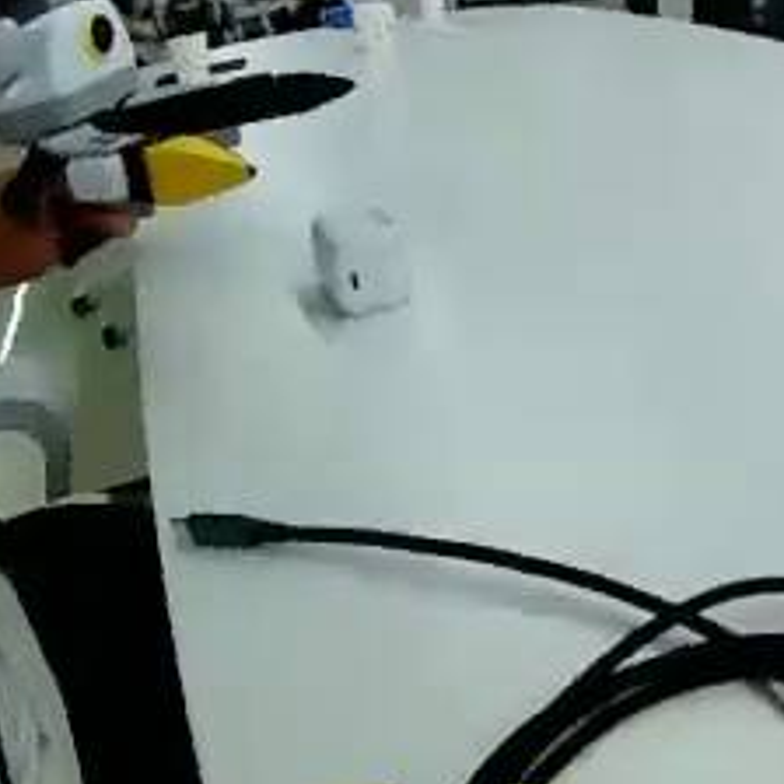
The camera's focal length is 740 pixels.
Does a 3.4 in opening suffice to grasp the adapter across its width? yes
